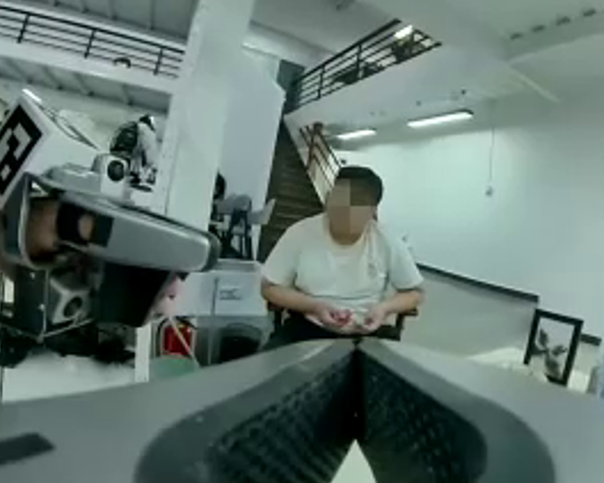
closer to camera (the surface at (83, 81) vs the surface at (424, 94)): The surface at (83, 81)
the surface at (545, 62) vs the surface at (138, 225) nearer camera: The surface at (138, 225)
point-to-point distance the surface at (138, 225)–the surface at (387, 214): 6.0 metres
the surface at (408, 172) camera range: 5.5 metres
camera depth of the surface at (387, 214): 6.0 metres
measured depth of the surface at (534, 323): 0.7 metres
